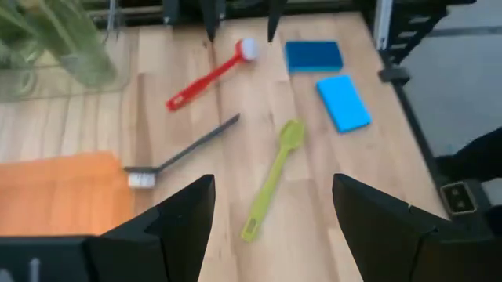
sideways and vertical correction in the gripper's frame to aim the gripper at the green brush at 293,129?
Right by 52 mm, down by 60 mm
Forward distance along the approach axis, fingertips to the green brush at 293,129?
Approximately 285 mm
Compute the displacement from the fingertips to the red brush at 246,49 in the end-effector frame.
Left by 23 mm, up by 58 mm, forward by 394 mm
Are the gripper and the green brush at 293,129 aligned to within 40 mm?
No
